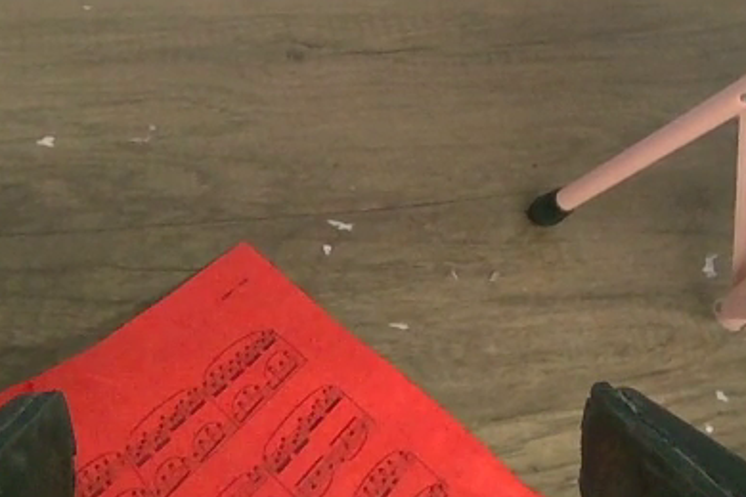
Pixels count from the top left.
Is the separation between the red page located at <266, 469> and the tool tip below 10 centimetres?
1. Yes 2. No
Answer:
2.
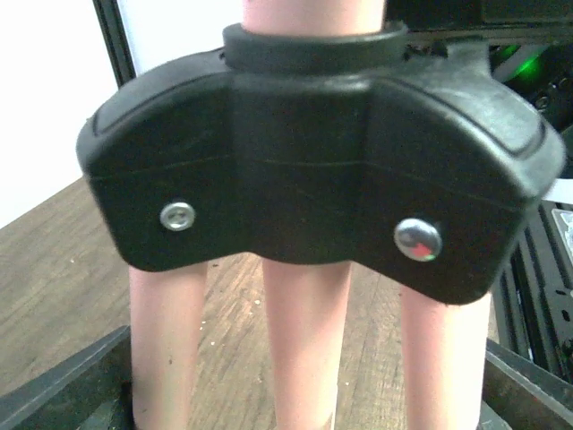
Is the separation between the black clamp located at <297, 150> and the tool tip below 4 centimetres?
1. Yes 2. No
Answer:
2.
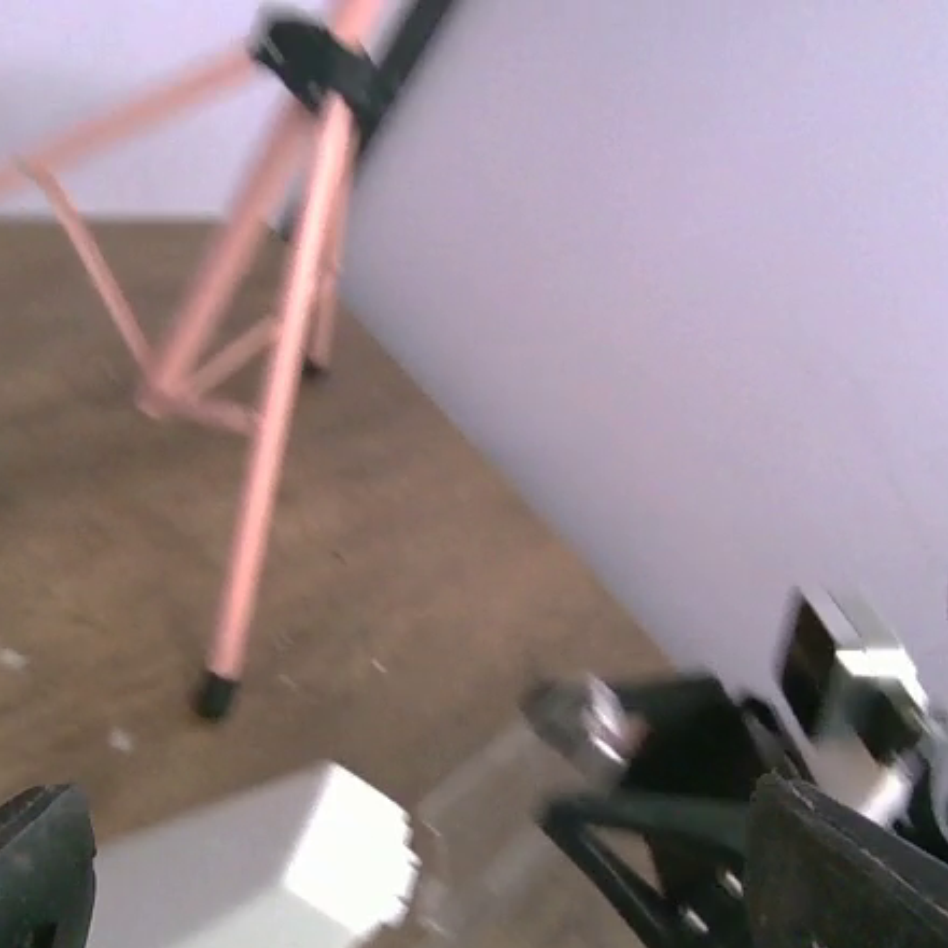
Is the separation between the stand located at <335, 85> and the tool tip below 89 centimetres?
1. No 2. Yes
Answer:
2.
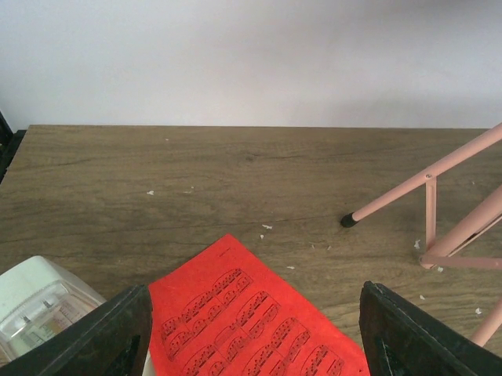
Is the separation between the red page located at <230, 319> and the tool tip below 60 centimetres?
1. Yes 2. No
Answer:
1.
